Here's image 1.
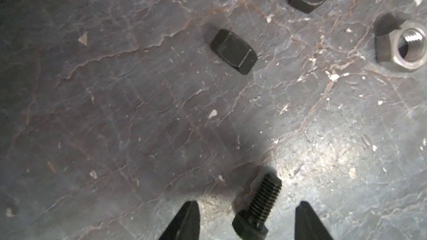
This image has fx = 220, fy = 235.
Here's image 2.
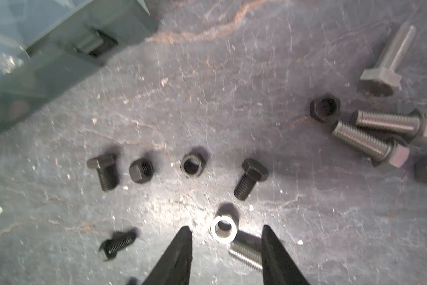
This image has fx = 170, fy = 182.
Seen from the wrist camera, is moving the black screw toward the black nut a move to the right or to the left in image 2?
Right.
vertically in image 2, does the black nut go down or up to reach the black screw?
Down.
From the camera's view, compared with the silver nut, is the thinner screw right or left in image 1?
Left.
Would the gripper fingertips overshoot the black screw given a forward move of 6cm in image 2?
No.
